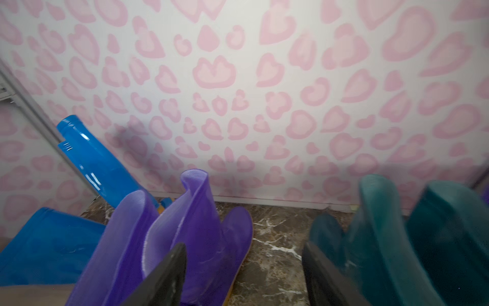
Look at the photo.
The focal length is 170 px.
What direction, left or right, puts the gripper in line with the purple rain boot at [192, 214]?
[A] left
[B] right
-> A
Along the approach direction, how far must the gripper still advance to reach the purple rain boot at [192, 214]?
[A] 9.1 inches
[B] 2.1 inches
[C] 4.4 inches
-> C
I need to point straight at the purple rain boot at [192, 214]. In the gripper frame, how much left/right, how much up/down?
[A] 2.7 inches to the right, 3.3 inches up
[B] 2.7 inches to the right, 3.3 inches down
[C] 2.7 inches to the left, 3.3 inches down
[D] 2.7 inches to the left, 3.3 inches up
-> C
